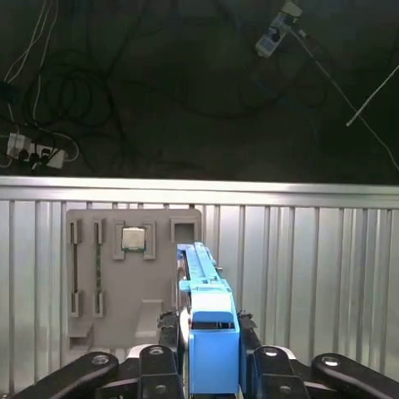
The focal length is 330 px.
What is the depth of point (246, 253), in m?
0.513
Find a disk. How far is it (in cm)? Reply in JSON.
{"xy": [203, 332], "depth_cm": 13.5}
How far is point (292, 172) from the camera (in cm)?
133.4
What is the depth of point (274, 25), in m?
1.277
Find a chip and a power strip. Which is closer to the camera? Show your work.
Chip: at (135, 238), depth ≈ 48.8 cm
Power strip: at (33, 151), depth ≈ 128.3 cm
Compare the depths: 48.8 < 128.3
Answer: chip
